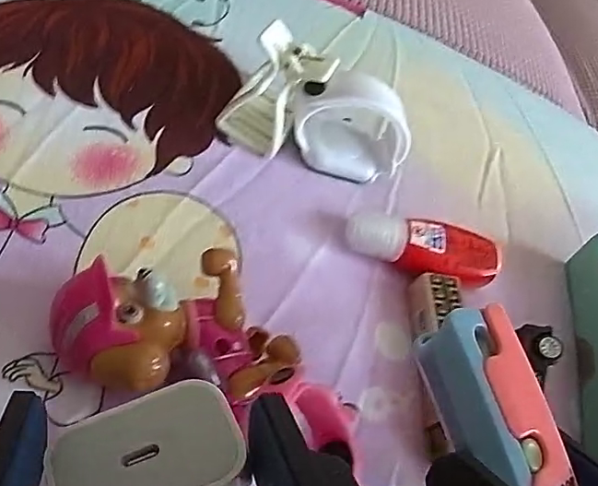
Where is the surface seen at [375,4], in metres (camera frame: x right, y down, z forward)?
(0.070, -0.188, 0.426)

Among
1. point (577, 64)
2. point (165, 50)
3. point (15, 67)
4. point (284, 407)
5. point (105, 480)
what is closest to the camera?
point (105, 480)

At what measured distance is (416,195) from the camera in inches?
11.12

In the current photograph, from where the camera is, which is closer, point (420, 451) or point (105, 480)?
point (105, 480)

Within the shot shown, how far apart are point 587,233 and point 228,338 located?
0.855ft

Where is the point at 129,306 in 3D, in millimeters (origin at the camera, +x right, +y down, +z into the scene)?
(-50, 19, 161)

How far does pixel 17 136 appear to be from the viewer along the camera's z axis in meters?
0.209

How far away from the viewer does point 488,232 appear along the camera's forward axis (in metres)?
0.289

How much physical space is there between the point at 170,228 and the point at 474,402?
0.130 metres

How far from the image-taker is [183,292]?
8.03 inches

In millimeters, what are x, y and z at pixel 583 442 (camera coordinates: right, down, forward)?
(144, 91, 239)

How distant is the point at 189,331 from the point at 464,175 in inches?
7.76

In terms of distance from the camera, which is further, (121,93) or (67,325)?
(121,93)

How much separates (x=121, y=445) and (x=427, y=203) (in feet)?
0.710

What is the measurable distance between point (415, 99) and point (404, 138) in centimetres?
8.5

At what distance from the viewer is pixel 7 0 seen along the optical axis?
0.826 ft

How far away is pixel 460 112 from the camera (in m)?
0.343

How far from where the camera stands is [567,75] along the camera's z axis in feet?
1.785

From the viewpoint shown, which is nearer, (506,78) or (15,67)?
(15,67)

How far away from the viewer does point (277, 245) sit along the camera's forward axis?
0.760 feet

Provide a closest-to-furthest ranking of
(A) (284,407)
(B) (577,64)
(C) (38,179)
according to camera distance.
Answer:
(A) (284,407), (C) (38,179), (B) (577,64)

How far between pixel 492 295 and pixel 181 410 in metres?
0.198

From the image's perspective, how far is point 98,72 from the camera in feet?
0.801
